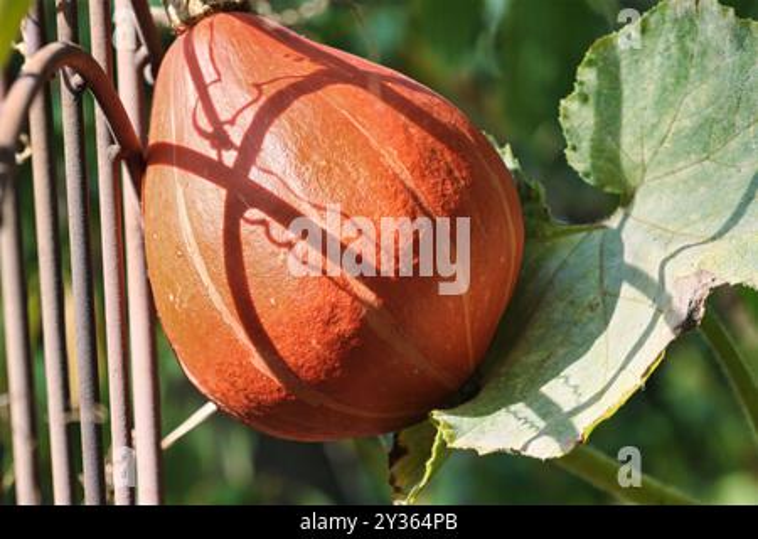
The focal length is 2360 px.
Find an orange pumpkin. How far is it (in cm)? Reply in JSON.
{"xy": [295, 165], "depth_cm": 97.1}
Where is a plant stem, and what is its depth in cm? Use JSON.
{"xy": [610, 482], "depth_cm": 110.5}
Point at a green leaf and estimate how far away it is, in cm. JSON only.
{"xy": [415, 460], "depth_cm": 106.6}
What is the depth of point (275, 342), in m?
0.986
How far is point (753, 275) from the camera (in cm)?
96.9
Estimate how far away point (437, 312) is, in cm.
99.2
